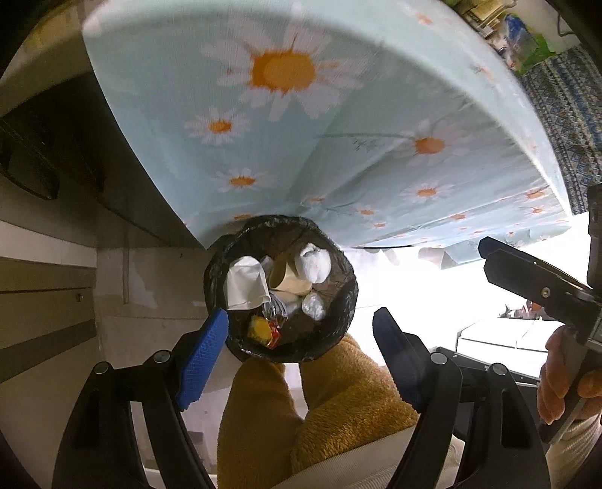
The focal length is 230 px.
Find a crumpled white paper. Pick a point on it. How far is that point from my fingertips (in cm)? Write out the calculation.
Where the fingertips would meet: pixel (301, 311), depth ≈ 13.1 cm
Crumpled white paper: pixel (245, 282), depth ≈ 39.3 cm
Forward = object depth − fingertip depth = 39.3 − 13.1 = 26.2 cm
Right of the fingertips ≈ -9.9 cm
Down from the fingertips ≈ 2.0 cm
Distance = √(forward² + right² + down²) = √(26.2² + (-9.9)² + 2.0²) = 28.1 cm
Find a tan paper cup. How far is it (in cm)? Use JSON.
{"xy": [288, 280], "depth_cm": 41.6}
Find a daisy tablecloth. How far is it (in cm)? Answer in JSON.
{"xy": [339, 132], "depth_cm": 12.2}
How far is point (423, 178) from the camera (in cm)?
17.8
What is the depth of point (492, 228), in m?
0.357
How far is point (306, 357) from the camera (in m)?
0.363
